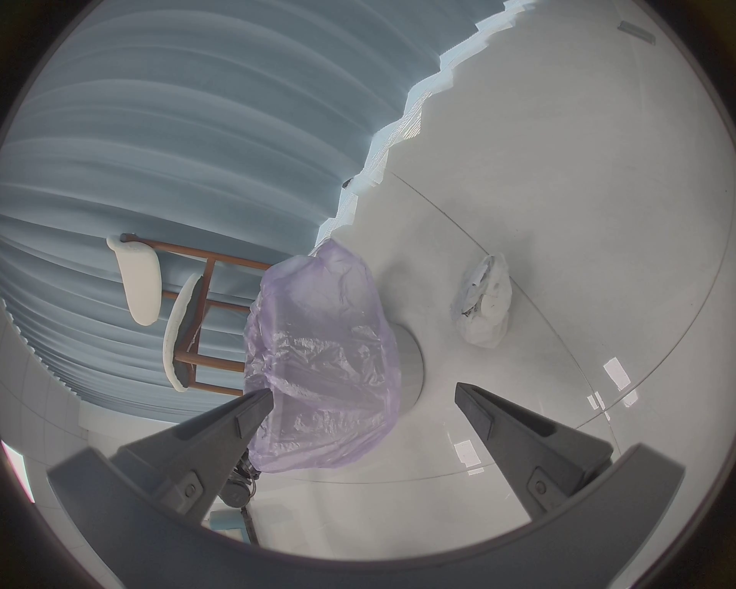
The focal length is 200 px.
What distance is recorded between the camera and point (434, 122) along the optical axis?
364mm

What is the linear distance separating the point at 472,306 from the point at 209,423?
0.209m

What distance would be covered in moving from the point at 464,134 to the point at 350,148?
1.126 ft

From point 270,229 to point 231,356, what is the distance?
0.889m

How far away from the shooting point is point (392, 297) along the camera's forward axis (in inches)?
15.61

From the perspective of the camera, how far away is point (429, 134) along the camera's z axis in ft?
1.216

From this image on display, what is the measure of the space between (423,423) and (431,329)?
15.4 cm

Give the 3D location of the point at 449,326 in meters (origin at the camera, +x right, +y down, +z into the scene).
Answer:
(0.125, 0.049, 0.286)

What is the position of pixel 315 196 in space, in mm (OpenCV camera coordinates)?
(-168, -314, 586)

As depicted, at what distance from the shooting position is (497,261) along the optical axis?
6.93 inches

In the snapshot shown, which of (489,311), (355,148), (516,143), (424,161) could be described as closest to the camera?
(489,311)

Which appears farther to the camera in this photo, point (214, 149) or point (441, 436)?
point (214, 149)

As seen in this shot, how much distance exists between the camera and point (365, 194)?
548 mm

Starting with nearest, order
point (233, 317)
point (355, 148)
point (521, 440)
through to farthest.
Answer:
point (521, 440), point (355, 148), point (233, 317)

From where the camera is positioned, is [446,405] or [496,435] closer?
[496,435]

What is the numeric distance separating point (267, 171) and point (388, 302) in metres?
0.513

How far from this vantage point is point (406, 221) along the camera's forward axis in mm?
398

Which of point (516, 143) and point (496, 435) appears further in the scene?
point (516, 143)

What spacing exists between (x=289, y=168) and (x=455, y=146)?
1.563 ft

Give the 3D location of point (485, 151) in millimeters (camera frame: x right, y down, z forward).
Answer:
(201, -242, 261)

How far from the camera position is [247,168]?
45.3 cm

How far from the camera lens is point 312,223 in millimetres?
723

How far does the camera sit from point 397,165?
44.9 cm
